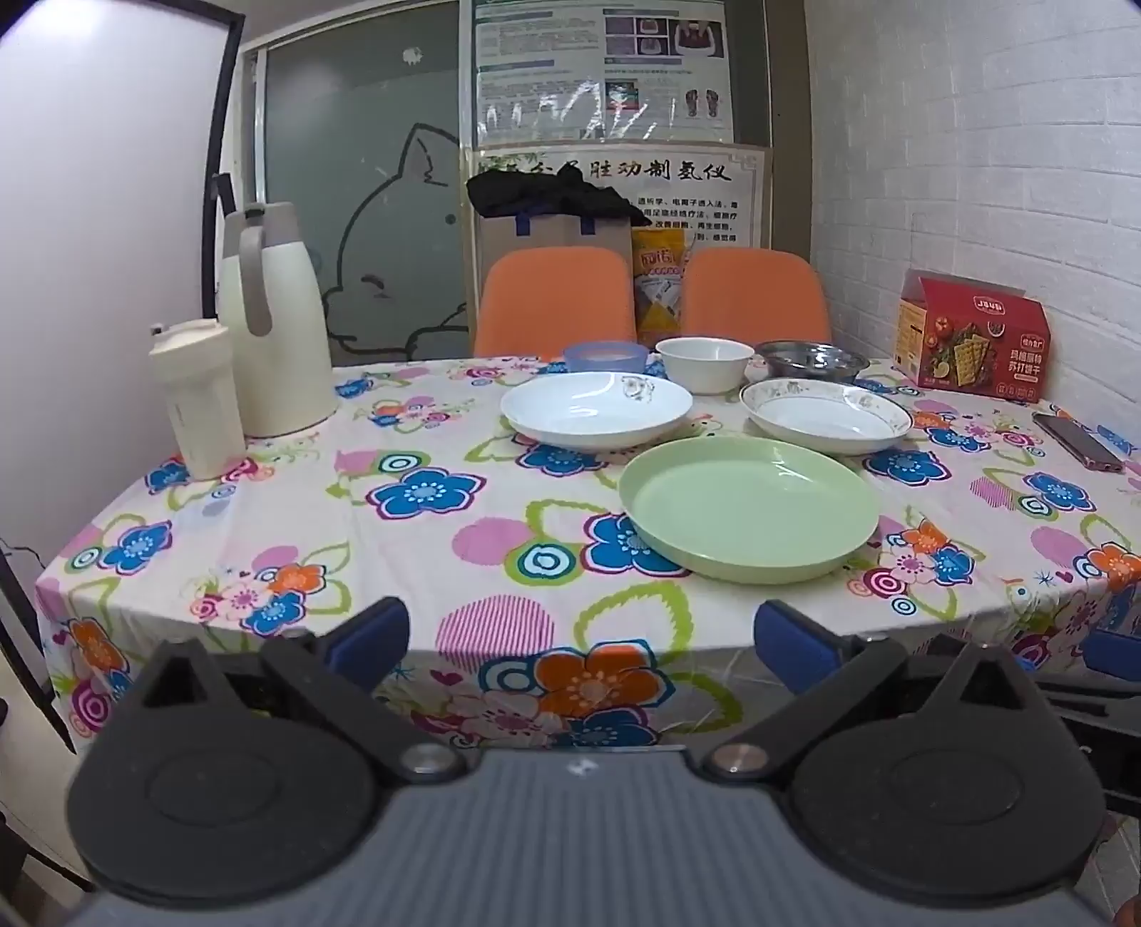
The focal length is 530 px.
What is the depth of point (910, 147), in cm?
83.6
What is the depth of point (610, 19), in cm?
118.4
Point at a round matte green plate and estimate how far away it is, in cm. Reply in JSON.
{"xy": [739, 510], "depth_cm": 36.2}
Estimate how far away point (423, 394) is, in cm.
62.2
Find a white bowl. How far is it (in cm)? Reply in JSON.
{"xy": [600, 410], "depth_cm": 54.1}
